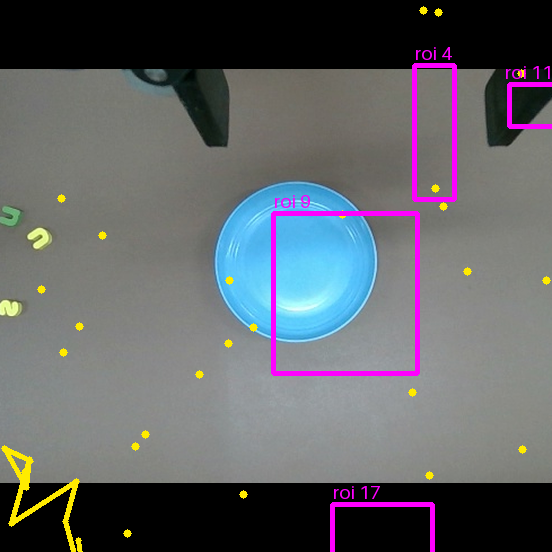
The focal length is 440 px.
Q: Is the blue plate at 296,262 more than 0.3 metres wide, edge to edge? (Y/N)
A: N
